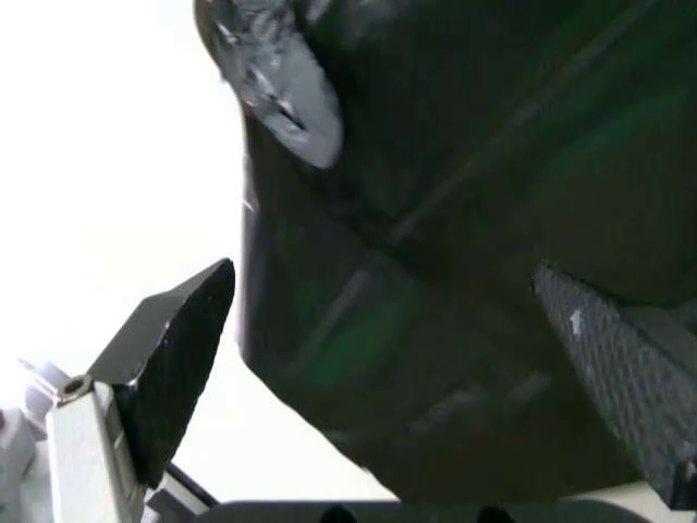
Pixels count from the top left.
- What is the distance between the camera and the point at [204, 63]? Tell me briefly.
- About 8.2 inches.
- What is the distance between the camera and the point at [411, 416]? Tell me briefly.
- About 10.6 inches.
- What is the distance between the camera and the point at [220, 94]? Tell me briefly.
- About 8.5 inches.
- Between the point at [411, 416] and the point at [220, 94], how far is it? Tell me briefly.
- roughly 8.4 inches
